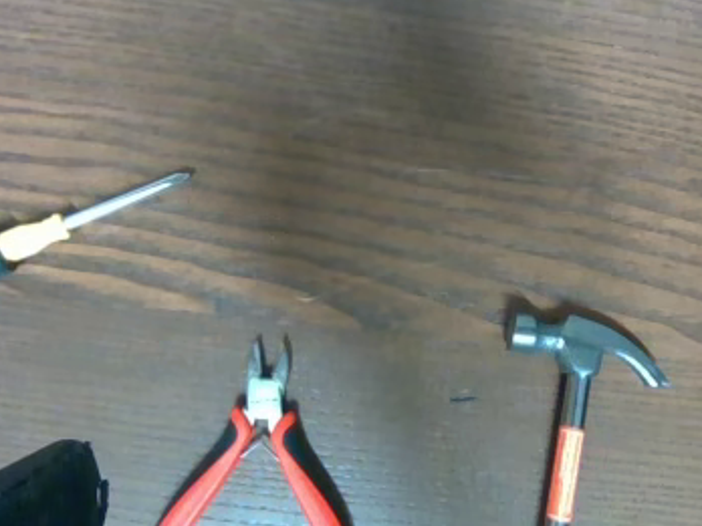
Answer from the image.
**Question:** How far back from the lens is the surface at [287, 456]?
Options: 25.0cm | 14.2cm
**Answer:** 25.0cm

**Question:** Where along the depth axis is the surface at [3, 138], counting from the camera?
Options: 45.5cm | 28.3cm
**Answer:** 28.3cm

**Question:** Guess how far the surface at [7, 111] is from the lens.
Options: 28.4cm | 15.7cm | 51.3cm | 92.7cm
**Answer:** 28.4cm

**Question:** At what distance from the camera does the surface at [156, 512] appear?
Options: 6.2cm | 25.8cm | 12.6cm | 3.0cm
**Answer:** 25.8cm

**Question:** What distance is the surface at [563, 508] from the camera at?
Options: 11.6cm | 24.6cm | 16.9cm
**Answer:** 24.6cm

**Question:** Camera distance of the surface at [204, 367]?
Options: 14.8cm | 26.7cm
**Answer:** 26.7cm

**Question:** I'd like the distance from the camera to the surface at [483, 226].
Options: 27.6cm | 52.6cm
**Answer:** 27.6cm

